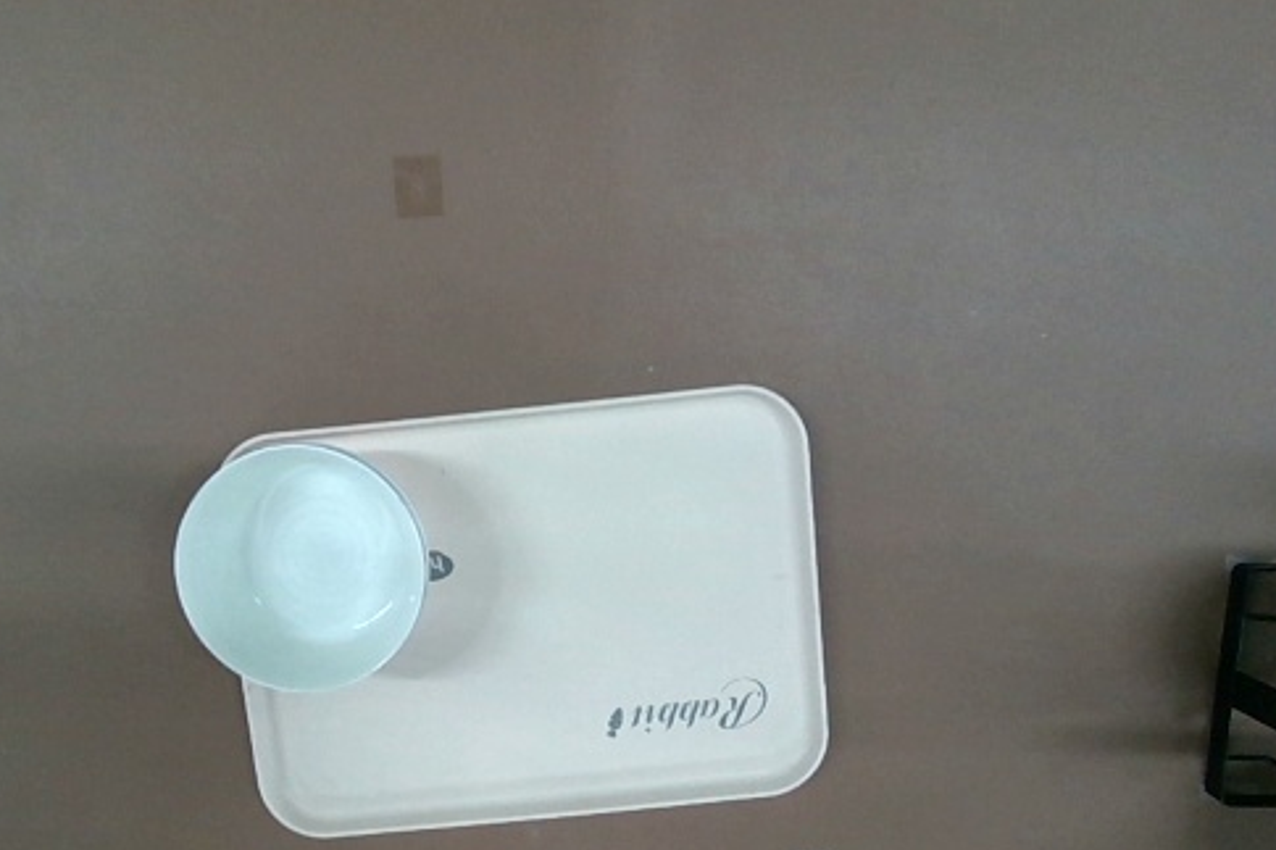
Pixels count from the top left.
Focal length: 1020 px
(1) I'm curious how wide the white cup is. Answer in mm. A rough figure will do.
Solution: 117
(2) i need the depth for the cream tray
Answer in mm. A rough figure will do.
Solution: 536
